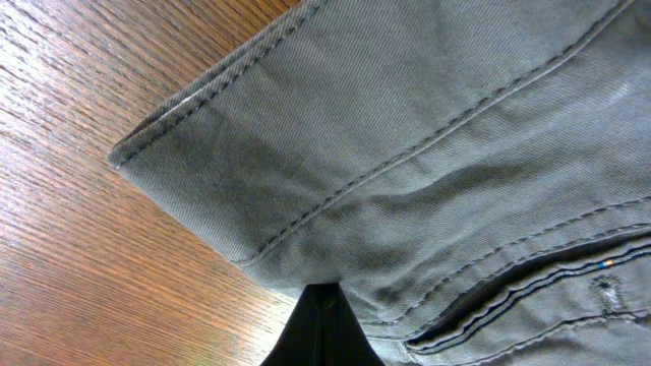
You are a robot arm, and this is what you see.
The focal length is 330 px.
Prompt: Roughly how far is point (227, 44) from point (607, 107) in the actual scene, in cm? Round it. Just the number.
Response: 9

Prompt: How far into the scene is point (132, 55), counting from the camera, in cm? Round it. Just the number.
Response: 7

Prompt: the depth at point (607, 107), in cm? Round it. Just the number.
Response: 8

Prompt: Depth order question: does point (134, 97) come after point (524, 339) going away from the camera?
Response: nope

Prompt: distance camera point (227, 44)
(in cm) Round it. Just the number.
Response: 7

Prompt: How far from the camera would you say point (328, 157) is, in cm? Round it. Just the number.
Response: 9

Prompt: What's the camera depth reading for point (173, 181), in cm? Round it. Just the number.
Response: 9

